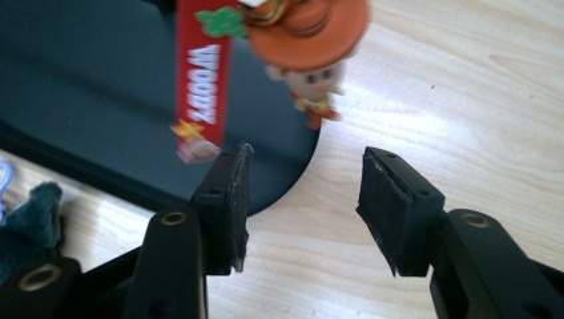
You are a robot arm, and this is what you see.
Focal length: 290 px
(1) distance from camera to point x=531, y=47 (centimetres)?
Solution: 22.3 cm
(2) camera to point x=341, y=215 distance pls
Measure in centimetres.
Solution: 21.5 cm
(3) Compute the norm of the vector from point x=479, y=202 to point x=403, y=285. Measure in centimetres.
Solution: 8.4 cm
